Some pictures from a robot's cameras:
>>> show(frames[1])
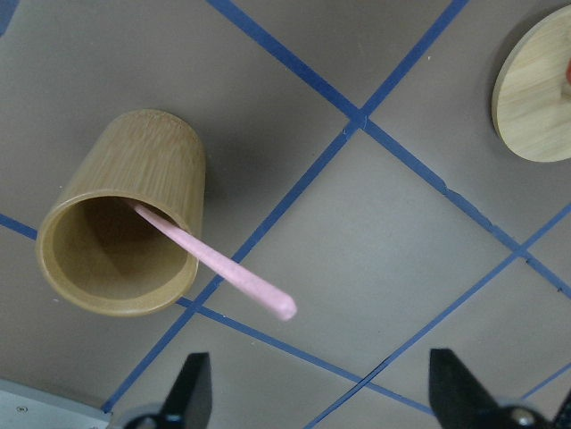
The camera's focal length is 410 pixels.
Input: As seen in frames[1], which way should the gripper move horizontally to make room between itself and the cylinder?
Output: right
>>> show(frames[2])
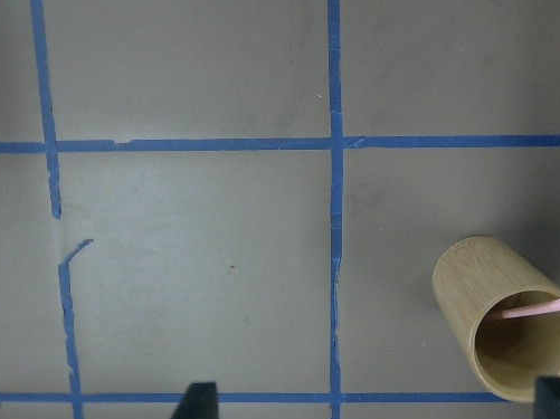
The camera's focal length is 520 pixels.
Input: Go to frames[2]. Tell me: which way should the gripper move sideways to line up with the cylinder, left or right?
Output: right
